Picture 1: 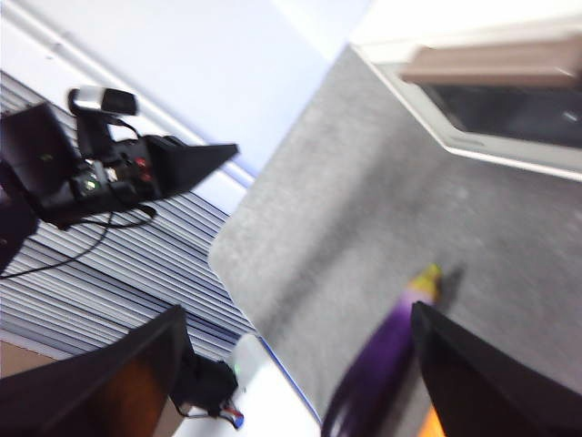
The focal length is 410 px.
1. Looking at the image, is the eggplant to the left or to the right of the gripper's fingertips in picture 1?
Right.
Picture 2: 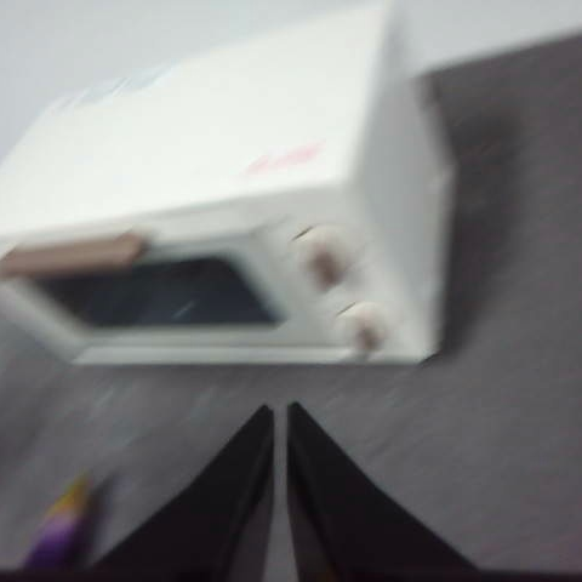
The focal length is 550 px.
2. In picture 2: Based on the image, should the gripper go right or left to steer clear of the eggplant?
Right.
